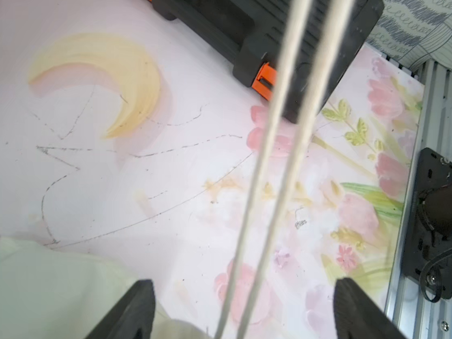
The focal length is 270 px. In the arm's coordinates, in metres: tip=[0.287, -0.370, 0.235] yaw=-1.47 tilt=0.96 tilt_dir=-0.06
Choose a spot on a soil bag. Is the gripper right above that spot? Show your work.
Soil bag: pixel (28, 303)
Spot straight below the gripper: (196, 291)
Offset right in the picture ~ -0.152 m
Offset up in the picture ~ -0.009 m
Picture right, in the arm's axes = (cos(yaw), sin(yaw)) = (cos(-1.47), sin(-1.47)) = (0.101, -0.995)
Picture up, in the arm's axes = (-sin(yaw), cos(yaw)) = (0.995, 0.101)
Move = offset right * picture right + offset up * picture up = -0.152 * (0.101, -0.995) + (-0.009) * (0.995, 0.101) = (-0.024, 0.150) m
Goal = tip + move = (0.287, -0.370) + (-0.024, 0.150) = (0.263, -0.220) m
Distance to move = sqrt((-0.024)**2 + 0.150**2) = 0.152 m
Lined up (within 0.02 m)? 0.152 >= 0.02, so no
